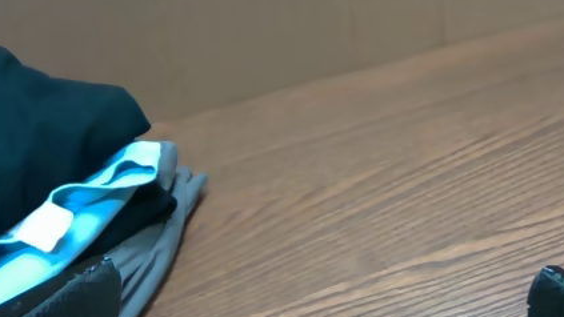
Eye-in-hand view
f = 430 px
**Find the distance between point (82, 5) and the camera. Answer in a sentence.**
The depth of point (82, 5) is 52.5 centimetres.

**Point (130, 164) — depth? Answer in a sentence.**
The image puts point (130, 164) at a depth of 33.0 centimetres.

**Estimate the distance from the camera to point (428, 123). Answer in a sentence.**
The distance between the lens and point (428, 123) is 47.1 centimetres.

